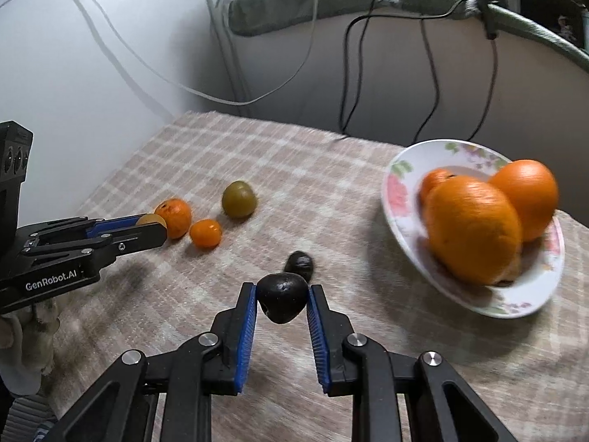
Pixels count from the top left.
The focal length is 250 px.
(1) Suppose a toy car drives from the floral white plate seen at (399,198) straight to the photo's left side. Does it have to cross the middle of the photo?
Solution: Yes.
(2) Turning the photo upside down by flipping it top to bottom, on which side would the floral white plate seen at (399,198) appear, left or right?
Solution: Right.
